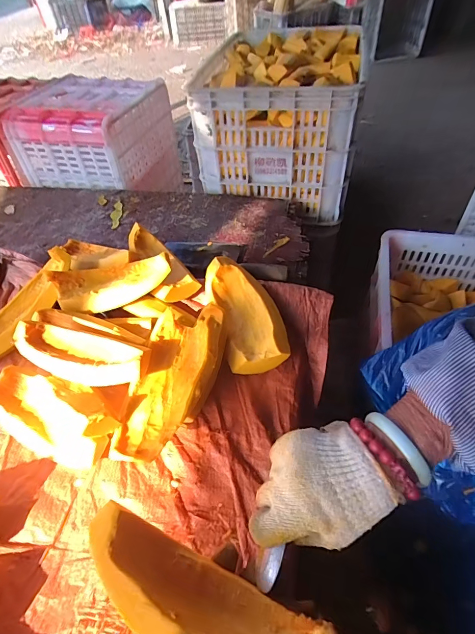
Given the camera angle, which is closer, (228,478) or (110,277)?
(228,478)

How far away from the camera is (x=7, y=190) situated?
887 mm

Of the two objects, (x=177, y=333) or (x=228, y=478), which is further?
(x=177, y=333)

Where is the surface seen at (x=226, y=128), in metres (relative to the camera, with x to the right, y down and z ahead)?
(-0.023, -0.388, 0.733)

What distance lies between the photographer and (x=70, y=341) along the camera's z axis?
18.10 inches

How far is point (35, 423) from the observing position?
44.4 cm

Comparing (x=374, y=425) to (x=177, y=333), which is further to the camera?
(x=177, y=333)

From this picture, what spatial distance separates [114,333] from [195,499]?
0.234 meters

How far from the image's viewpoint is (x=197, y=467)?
422 mm

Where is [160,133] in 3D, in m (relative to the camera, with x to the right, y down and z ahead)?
(-0.220, -0.526, 1.021)

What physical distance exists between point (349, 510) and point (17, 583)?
0.330m

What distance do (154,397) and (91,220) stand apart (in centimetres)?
50.7

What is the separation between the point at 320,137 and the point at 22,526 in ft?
2.523

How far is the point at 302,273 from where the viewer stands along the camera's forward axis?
644 mm

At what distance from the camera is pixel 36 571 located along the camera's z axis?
1.172 feet

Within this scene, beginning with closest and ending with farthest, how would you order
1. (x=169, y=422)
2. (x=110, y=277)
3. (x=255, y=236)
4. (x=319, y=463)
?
1. (x=319, y=463)
2. (x=169, y=422)
3. (x=110, y=277)
4. (x=255, y=236)

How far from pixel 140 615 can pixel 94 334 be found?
30.9 centimetres

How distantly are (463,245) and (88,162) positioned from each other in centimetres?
87.2

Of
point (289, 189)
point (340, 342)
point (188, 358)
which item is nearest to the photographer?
point (188, 358)

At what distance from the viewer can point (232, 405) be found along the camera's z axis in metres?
0.473

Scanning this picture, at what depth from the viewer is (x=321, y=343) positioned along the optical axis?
53.3 cm

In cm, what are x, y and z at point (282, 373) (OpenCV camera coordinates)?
(6.3, 8.0, 49.9)

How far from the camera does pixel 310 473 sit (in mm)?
298
